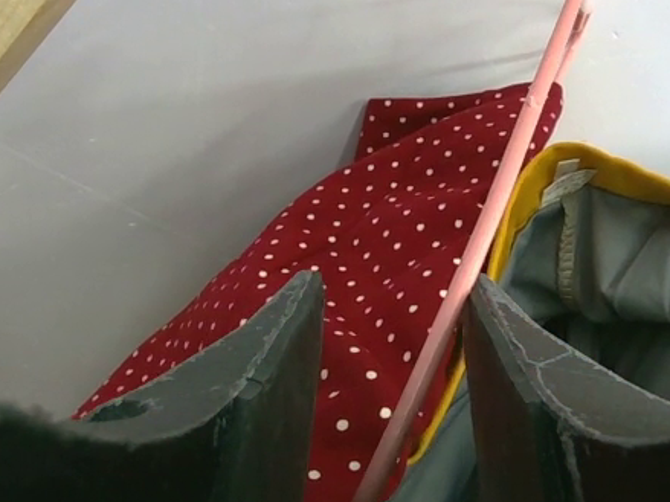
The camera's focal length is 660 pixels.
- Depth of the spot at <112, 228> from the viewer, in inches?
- Approx. 15.4 inches
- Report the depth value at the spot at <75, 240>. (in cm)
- Approx. 39.5 centimetres
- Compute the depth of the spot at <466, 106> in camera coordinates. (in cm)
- Approx. 36.1 centimetres
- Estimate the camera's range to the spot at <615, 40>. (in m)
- Approx. 0.365 metres
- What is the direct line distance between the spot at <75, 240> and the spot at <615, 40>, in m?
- Approx. 0.334 metres
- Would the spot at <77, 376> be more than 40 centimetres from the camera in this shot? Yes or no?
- Yes
